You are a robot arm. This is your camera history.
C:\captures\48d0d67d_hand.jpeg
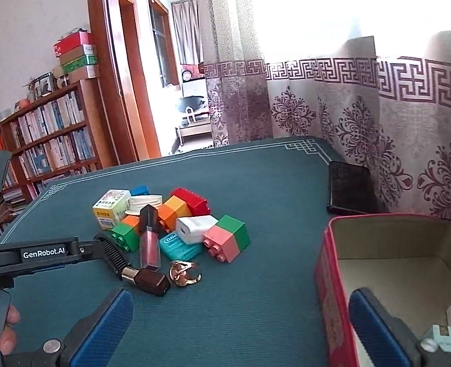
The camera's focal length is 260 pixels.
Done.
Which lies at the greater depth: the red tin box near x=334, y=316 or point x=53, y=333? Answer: point x=53, y=333
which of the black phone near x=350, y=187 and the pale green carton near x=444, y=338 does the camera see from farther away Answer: black phone
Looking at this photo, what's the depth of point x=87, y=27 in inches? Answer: 51.8
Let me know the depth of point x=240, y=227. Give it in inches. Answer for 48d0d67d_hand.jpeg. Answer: 11.0
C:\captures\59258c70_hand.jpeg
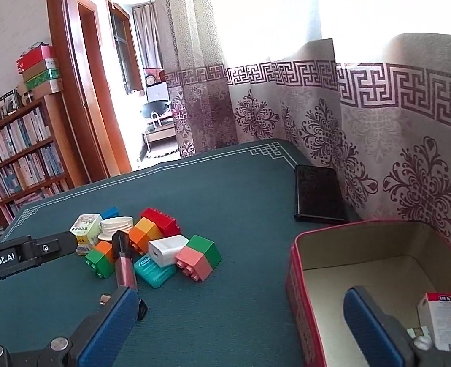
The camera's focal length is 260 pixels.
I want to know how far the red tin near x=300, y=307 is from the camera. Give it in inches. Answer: 7.2
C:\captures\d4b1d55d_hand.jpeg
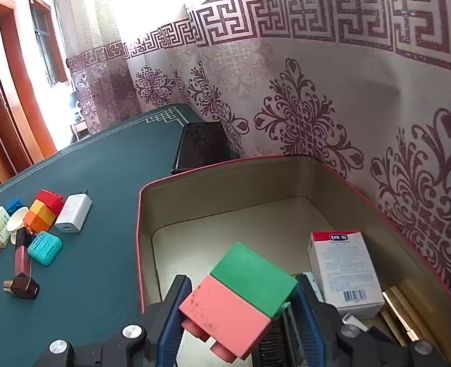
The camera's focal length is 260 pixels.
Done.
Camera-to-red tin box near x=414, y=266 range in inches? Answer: 5.7
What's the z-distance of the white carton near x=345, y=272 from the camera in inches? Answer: 6.7
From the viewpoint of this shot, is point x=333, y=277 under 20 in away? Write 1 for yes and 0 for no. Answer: 1
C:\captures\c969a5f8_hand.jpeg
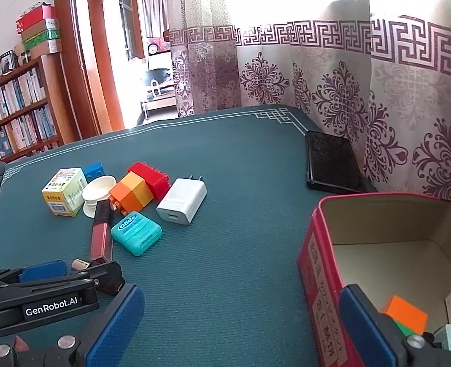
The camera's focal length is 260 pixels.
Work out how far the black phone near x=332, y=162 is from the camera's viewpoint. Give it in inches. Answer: 13.0
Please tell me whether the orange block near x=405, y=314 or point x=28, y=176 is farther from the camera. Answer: point x=28, y=176
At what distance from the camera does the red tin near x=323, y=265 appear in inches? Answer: 5.6
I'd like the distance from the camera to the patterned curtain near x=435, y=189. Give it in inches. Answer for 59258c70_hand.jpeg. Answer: 8.1
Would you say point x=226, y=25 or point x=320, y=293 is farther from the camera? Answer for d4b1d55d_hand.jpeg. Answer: point x=226, y=25
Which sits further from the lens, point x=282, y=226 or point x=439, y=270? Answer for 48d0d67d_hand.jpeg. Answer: point x=282, y=226
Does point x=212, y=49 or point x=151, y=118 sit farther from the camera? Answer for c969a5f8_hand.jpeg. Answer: point x=151, y=118
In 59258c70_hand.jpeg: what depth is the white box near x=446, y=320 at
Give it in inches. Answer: 5.7
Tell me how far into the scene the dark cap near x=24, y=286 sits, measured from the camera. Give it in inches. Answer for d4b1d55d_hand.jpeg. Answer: 8.2
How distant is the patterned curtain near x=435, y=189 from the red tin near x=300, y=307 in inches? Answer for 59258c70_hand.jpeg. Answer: 7.4
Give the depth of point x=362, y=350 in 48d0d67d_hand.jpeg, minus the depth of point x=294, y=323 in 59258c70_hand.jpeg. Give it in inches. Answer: -2.2
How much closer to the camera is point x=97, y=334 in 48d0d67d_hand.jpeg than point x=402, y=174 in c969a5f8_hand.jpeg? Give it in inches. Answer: 6.3
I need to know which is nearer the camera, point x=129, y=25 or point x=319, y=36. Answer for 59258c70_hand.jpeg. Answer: point x=319, y=36
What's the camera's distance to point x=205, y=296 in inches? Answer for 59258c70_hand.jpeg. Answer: 10.3
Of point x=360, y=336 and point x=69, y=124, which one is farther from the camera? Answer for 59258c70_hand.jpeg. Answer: point x=69, y=124
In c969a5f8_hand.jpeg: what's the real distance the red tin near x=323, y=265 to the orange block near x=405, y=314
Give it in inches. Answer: 2.7
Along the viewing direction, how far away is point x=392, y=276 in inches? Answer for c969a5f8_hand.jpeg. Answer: 7.2
